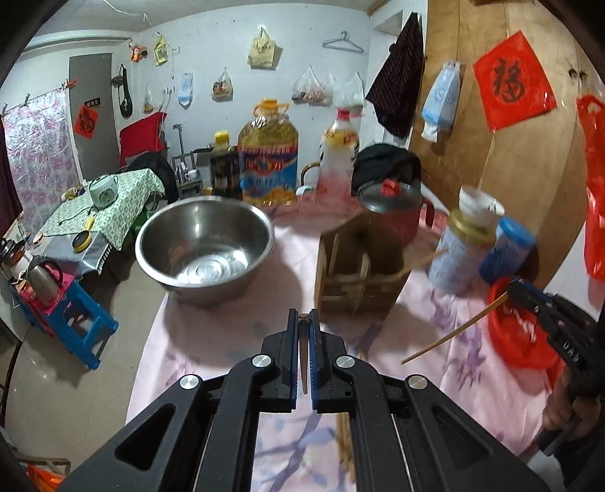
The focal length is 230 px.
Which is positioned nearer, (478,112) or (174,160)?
(478,112)

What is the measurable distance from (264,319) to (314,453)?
250mm

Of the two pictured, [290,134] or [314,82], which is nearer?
[290,134]

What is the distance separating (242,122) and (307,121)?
0.72 m

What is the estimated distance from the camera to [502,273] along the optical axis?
45.2 centimetres

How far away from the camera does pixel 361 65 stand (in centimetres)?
175.0

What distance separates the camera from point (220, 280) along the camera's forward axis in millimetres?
333

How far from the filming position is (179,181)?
2049 millimetres

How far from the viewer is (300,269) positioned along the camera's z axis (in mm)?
518

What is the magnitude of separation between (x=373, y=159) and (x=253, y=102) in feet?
5.81

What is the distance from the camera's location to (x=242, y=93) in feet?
6.45

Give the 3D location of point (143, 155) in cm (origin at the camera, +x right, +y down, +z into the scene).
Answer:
(-166.1, -105.8, 182.8)

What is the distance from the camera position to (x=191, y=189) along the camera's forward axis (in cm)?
212.5

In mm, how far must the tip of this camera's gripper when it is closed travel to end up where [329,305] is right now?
264

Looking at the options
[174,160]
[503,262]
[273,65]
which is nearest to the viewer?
[503,262]

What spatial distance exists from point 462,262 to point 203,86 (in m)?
2.75

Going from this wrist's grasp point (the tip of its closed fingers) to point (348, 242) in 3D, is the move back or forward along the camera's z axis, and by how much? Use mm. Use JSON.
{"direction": "forward", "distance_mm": 235}

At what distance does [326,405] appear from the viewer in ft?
0.20

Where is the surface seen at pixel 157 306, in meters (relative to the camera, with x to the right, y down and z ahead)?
(-0.932, 0.309, 1.247)

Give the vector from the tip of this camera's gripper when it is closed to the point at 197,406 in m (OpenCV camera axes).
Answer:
(-0.031, 0.009, -0.077)

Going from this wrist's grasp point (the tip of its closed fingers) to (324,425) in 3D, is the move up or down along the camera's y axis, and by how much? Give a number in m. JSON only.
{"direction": "down", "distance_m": 0.209}

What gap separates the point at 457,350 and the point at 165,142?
312.1 cm

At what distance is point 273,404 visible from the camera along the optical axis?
0.206ft

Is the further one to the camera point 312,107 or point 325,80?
point 312,107

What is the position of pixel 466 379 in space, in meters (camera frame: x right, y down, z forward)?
(0.309, 0.232, 0.316)

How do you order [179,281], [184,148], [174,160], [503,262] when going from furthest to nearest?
[184,148] > [174,160] > [503,262] > [179,281]

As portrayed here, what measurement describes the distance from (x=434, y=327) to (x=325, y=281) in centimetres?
26.8
